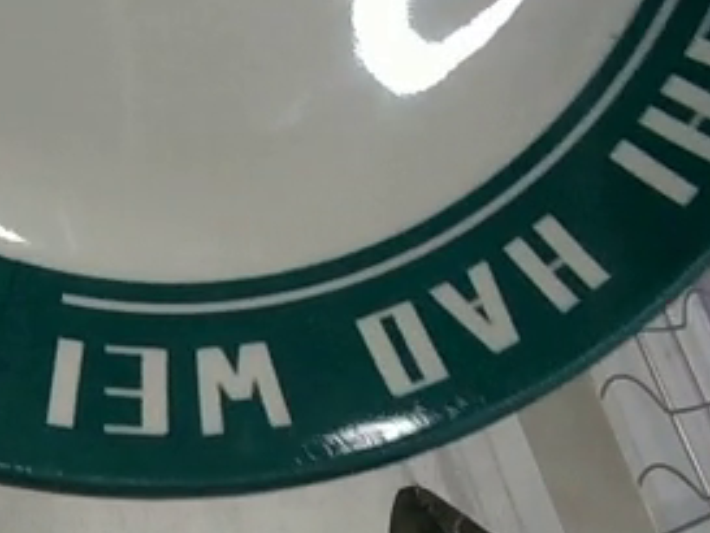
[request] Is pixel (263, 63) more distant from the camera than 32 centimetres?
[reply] No
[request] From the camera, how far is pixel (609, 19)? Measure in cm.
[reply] 15.2 centimetres
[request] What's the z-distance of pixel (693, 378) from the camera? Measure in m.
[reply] 0.476 metres
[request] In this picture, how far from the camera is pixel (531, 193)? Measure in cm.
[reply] 14.6 centimetres
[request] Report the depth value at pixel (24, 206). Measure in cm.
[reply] 12.9 centimetres
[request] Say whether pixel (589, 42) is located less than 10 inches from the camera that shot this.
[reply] Yes
